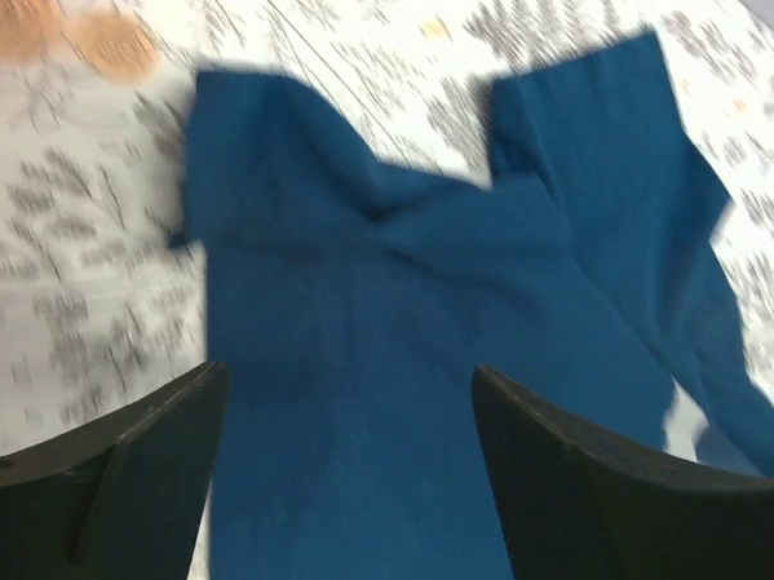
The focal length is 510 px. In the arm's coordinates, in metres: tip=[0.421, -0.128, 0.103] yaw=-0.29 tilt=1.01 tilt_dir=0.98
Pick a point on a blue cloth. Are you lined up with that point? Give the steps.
Blue cloth: pixel (367, 278)
Going straight down, the gripper lands at: (269, 367)
Gap right in the image: about 0.046 m
Gap up in the image: about 0.042 m
Image right, in the arm's axes = (cos(yaw), sin(yaw)) = (cos(-0.29), sin(-0.29)) = (0.958, -0.286)
Image up, in the arm's axes = (-sin(yaw), cos(yaw)) = (0.286, 0.958)
Move = gap right * image right + gap up * image up = 0.046 * (0.958, -0.286) + 0.042 * (0.286, 0.958) = (0.056, 0.027) m
Target = tip + move = (0.421, -0.128) + (0.056, 0.027) = (0.477, -0.101) m
Distance to move = sqrt(0.056^2 + 0.027^2) = 0.062 m
Lined up (within 0.02 m)? 0.062 >= 0.02, so no
